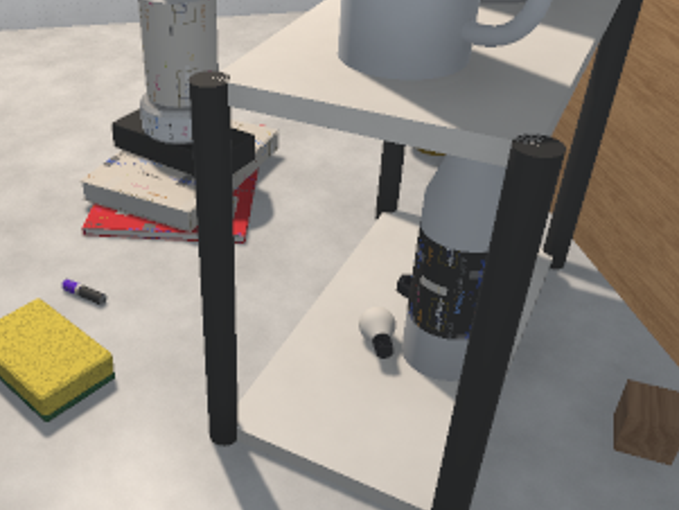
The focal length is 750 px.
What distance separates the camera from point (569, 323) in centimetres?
65.2

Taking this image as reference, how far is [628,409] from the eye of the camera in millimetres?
529

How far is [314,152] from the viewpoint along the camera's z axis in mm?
871

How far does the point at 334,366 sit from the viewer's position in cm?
57.0

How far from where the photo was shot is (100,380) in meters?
0.54

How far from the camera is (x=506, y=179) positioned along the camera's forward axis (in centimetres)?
33.1

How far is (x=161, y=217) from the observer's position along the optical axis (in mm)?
715
